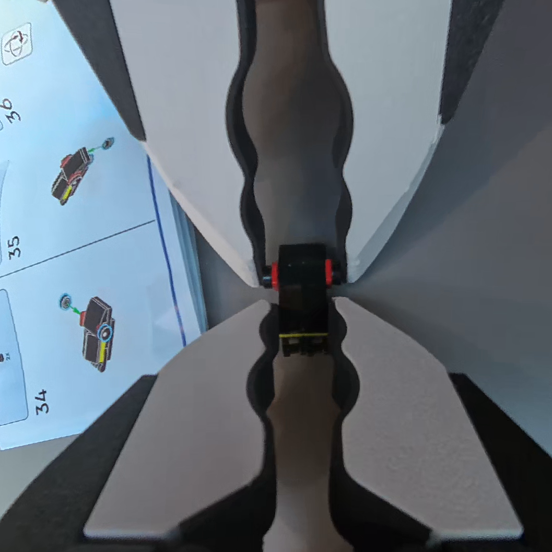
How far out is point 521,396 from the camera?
117 mm

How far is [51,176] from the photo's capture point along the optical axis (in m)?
0.19

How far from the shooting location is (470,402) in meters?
0.08

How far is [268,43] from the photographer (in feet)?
0.61

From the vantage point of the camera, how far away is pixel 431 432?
0.07 m

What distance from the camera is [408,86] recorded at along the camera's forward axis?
0.334ft

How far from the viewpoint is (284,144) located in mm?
172

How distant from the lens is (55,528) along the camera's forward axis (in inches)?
2.40

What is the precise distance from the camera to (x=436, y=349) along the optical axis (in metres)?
0.13
